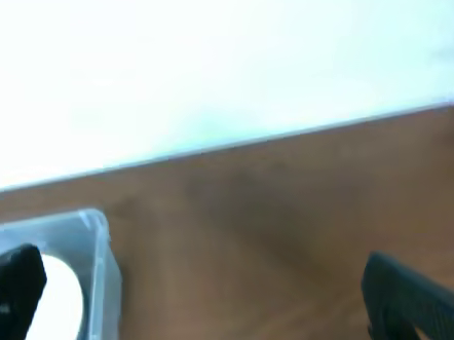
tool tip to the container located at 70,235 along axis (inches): 11.1
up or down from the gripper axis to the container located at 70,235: down
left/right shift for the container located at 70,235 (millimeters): left: 172
